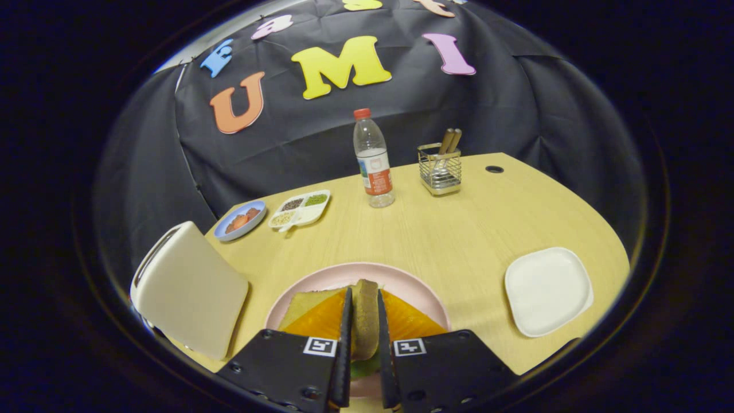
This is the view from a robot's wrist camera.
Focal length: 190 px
<question>Assess if the pink plate near (344, 273) is at a larger distance from the camera than the white compartment tray near (299, 209).
A) No
B) Yes</question>
<answer>A</answer>
<question>Assess if the spot at pixel (267, 225) is at a larger distance from the camera than the spot at pixel (475, 221).
A) No
B) Yes</question>
<answer>B</answer>
<question>Assess if the spot at pixel (499, 238) is at a larger distance from the camera than the spot at pixel (402, 201).
A) Yes
B) No</question>
<answer>B</answer>
<question>Assess if the spot at pixel (458, 234) is at a larger distance from the camera than the spot at pixel (389, 199).
A) No
B) Yes</question>
<answer>A</answer>
<question>Please report the distance between the lens and the spot at pixel (376, 261).
A) 15 cm
B) 27 cm
C) 8 cm</question>
<answer>B</answer>
<question>Work out how far the spot at pixel (499, 238) is from the white compartment tray near (299, 209).
A) 45 cm
B) 27 cm
C) 121 cm
D) 73 cm</question>
<answer>A</answer>
